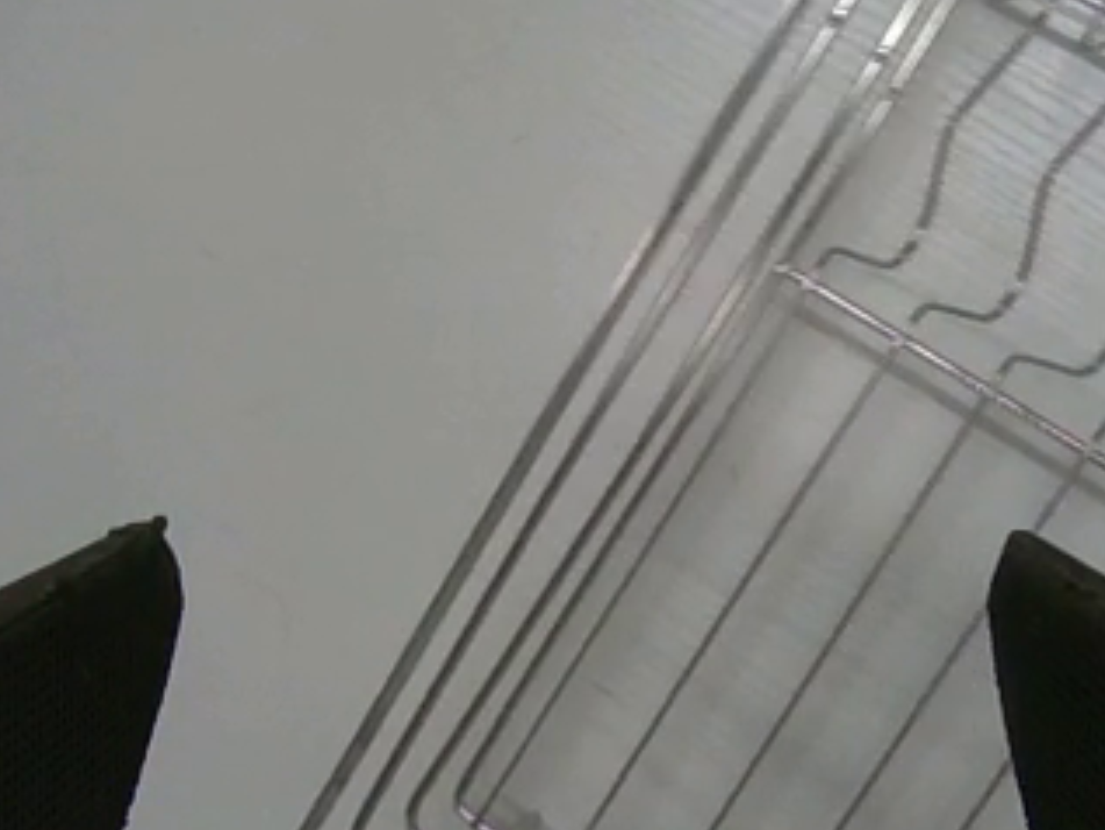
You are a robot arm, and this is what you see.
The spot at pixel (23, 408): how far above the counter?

0.0 cm.

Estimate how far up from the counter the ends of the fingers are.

27.8 cm.

